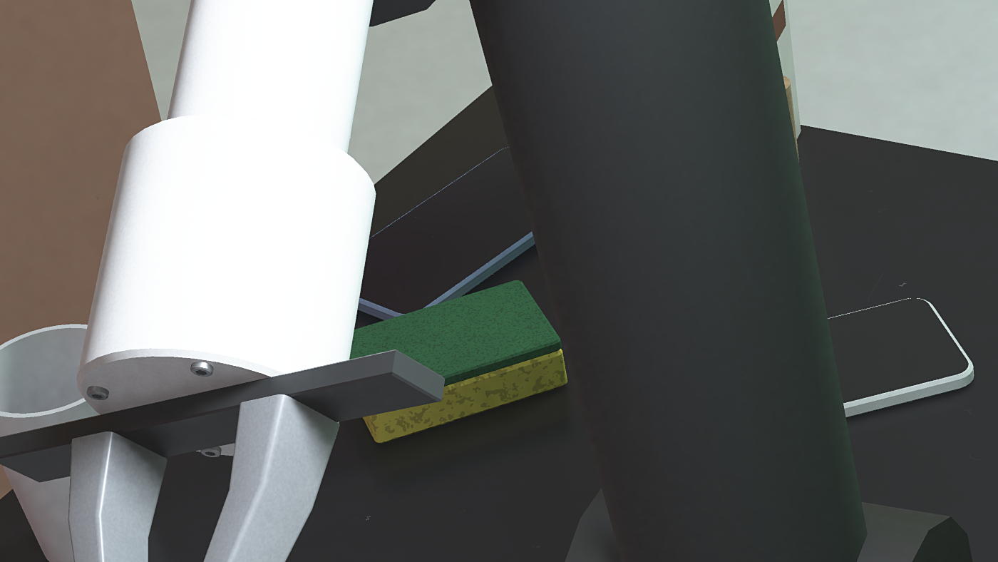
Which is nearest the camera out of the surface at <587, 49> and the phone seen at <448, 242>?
The surface at <587, 49>.
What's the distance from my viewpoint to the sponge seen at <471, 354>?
About 1.27 m.
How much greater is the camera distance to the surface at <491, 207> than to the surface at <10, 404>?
About 0.20 m.
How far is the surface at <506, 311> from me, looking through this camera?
About 1.30 m.
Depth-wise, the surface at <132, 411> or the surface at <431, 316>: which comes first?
The surface at <132, 411>.
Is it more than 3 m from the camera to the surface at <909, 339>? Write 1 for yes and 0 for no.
0
